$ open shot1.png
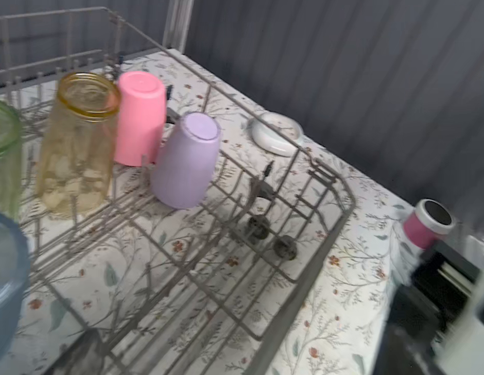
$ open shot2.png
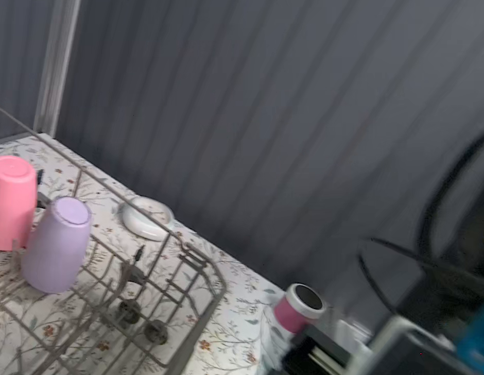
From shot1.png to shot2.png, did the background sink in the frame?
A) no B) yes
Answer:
B) yes
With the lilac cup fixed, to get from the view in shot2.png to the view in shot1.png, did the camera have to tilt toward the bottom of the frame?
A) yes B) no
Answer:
A) yes
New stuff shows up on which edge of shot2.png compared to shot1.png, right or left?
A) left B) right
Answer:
B) right
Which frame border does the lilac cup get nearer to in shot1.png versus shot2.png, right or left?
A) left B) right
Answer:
B) right
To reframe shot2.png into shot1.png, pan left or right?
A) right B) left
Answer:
B) left
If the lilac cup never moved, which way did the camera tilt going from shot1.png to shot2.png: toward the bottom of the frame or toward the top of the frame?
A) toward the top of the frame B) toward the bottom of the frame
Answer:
A) toward the top of the frame
